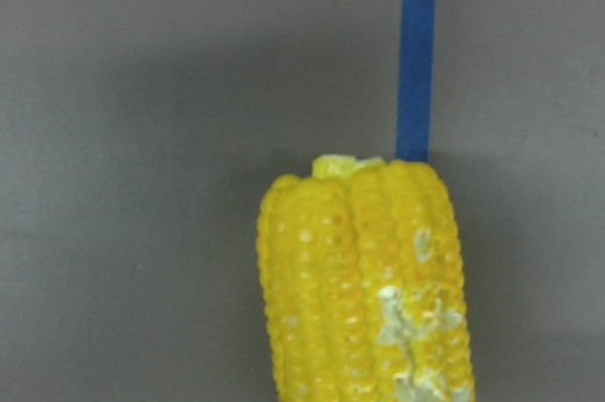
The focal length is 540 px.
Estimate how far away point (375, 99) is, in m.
0.163
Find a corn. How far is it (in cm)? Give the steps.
Pixel: (362, 279)
Edge pixels: (271, 344), (464, 325)
Apparent size = sqrt((464 - 271)^2 + (344 - 325)^2) = 194 px
Real size ≈ 5.0 cm
Distance from the camera = focal length * real size / apparent size = 540 * 5.0 / 194 = 13.9 cm
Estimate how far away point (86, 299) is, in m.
0.166
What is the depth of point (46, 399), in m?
0.169
